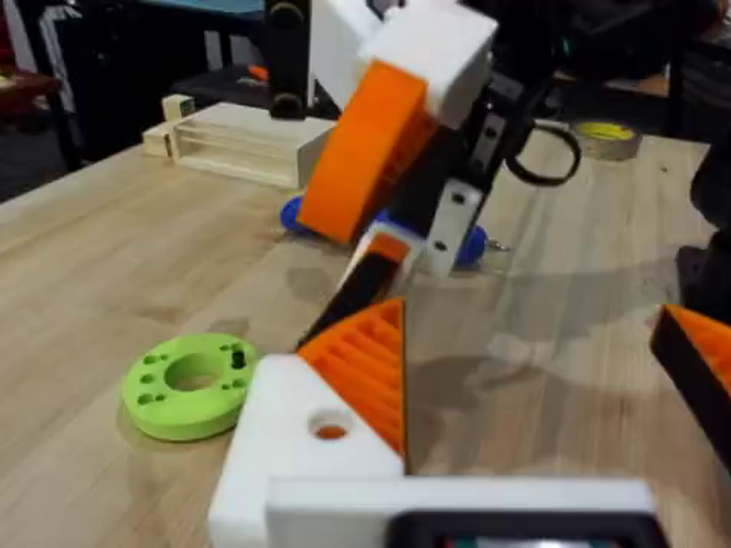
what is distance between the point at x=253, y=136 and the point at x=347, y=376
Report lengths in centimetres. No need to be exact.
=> 59 cm
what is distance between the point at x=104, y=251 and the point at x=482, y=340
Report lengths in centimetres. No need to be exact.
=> 37 cm
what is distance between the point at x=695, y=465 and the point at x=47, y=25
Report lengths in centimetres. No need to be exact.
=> 251 cm
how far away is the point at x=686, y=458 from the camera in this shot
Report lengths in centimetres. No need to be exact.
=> It's roughly 34 cm from the lens.
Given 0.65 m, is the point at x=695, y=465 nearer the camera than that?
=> yes
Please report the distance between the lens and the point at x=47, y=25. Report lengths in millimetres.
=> Looks like 2148 mm.
